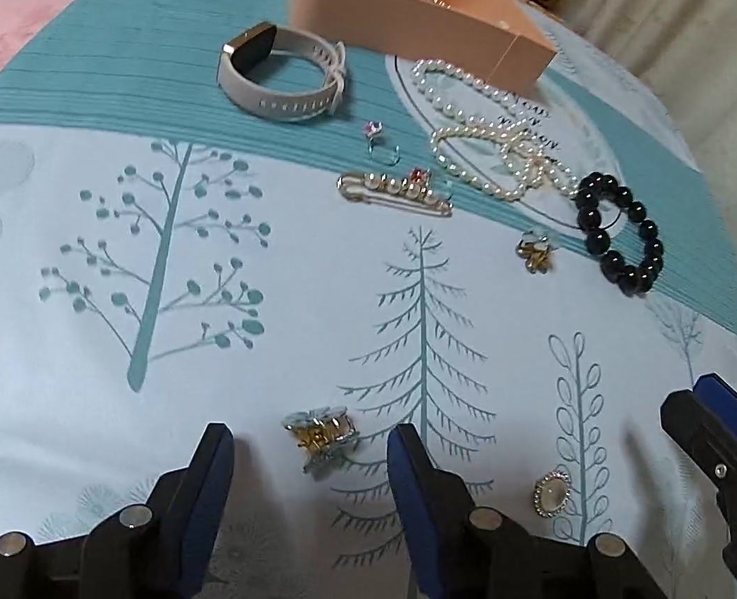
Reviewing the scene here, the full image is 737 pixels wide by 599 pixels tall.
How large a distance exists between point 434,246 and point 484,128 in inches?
4.03

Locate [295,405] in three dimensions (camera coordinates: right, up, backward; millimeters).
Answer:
(-23, -34, -135)

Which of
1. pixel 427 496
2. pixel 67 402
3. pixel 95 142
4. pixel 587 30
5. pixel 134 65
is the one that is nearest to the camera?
pixel 427 496

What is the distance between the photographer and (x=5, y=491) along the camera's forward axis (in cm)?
8.8

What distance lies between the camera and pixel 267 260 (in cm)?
15.4

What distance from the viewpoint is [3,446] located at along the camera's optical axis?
0.09m

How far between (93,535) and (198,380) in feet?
0.23

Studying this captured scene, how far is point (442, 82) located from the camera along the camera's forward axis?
25.2cm

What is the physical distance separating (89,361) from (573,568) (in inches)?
5.68

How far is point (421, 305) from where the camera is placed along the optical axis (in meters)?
0.17

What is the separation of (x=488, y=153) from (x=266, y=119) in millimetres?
124

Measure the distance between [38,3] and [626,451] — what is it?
456 millimetres

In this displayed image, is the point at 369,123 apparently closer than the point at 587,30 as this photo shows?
Yes

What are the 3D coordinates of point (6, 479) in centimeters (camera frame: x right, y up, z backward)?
(-11.0, -5.5, -9.0)

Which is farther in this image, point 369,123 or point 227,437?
point 369,123

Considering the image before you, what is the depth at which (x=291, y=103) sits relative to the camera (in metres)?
0.18

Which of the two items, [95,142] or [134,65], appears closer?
[95,142]

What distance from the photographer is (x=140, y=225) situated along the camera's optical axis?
142 millimetres

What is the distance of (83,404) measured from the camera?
11.0 centimetres

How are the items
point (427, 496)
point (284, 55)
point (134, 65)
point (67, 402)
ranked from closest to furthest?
point (427, 496) < point (67, 402) < point (134, 65) < point (284, 55)

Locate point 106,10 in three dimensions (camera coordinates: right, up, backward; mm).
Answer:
(-158, 193, -193)

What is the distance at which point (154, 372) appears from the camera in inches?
4.85

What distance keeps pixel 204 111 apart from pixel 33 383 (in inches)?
5.45
